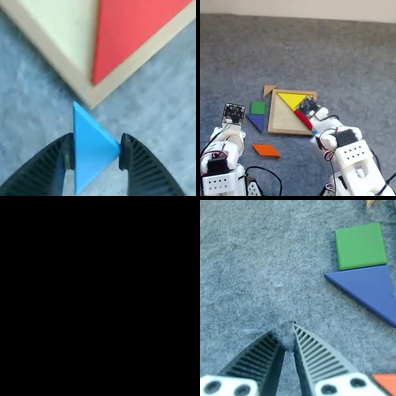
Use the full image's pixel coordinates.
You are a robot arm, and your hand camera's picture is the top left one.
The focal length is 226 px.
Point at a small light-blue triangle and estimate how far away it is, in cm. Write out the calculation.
Location: (89, 155)
Opposite edges: (74, 148), (119, 147)
Size in pixels = √((119 − 74)² + (148 − 147)²) = 45 px
Real size ≈ 2.5 cm
Distance = focal length × real size / size in pixels = 226 × 2.5 / 45 = 12.6 cm
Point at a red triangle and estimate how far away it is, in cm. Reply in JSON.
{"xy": [141, 18], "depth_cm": 13.8}
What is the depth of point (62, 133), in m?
0.15
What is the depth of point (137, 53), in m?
0.14
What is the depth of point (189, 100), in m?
0.16
